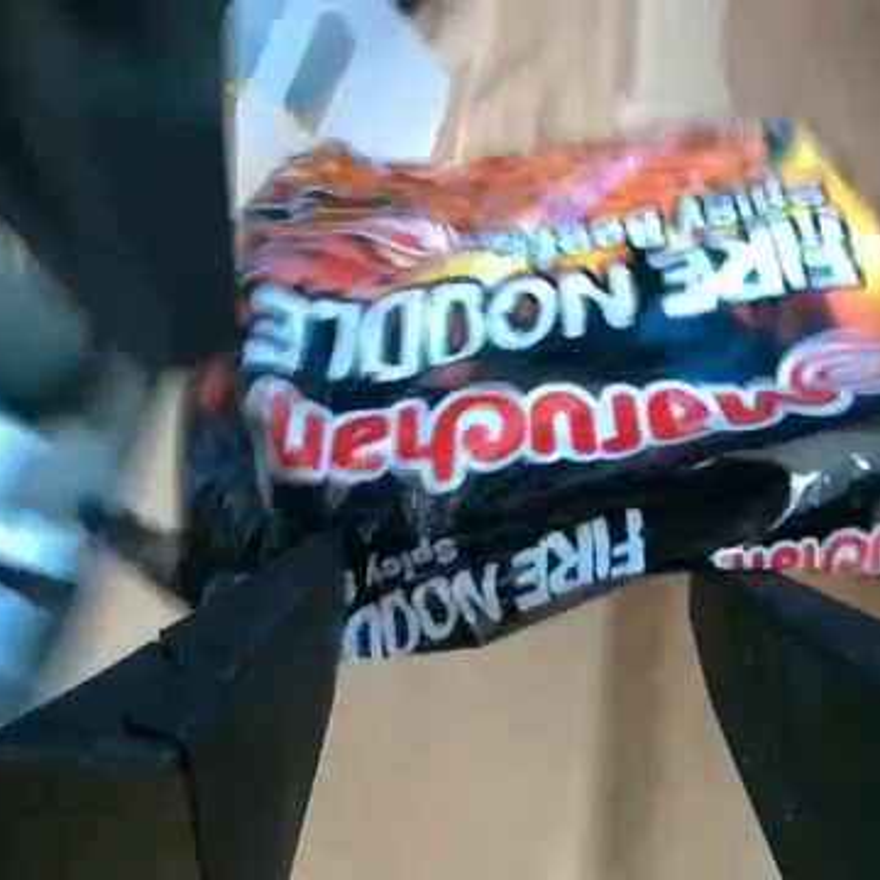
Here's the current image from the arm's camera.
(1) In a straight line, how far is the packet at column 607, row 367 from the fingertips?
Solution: Distance is 0.031 m.
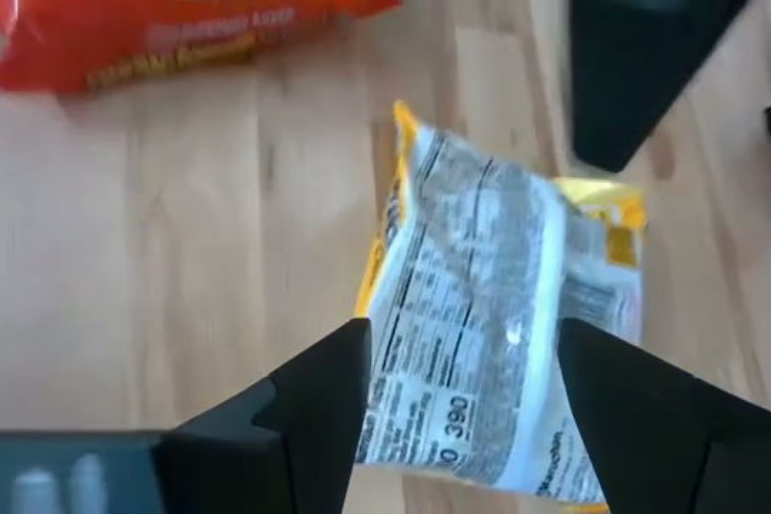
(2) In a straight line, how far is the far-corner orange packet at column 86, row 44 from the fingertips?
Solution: Distance is 0.155 m.
